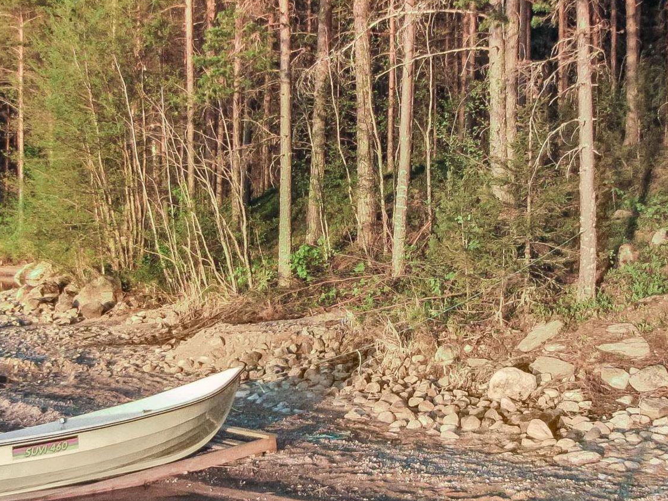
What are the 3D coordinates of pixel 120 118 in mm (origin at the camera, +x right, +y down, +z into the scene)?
(-6126, -3823, 23639)

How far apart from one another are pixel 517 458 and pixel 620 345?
300 centimetres

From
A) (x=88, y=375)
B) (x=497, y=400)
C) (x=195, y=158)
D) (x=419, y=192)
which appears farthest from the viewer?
(x=195, y=158)

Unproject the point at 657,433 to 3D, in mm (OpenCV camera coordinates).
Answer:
(4126, 2333, 10206)

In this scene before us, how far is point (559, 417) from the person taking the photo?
11156 millimetres

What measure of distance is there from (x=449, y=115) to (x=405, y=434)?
11.1m

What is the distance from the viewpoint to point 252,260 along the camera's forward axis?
21.1 meters

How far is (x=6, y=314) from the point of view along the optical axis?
82.5 ft

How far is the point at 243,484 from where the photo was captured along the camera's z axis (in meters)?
9.98

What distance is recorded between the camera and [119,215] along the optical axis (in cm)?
2481

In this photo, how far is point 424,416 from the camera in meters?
11.8

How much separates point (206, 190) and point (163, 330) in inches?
178

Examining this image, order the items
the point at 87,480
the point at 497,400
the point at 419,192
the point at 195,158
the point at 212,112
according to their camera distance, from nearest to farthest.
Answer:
the point at 87,480 < the point at 497,400 < the point at 419,192 < the point at 195,158 < the point at 212,112

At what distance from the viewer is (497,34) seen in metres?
14.8

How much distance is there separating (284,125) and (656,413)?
1063 centimetres

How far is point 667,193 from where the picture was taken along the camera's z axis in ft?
53.5

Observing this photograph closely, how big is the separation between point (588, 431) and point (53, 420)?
25.1ft

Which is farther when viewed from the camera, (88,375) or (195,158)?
(195,158)

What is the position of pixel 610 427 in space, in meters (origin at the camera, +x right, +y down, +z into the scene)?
(3.66, 2.33, 10.61)

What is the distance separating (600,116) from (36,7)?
29.9 metres

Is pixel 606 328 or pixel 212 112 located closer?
pixel 606 328

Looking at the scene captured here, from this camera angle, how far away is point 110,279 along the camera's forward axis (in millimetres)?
24193

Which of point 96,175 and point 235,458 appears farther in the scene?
point 96,175
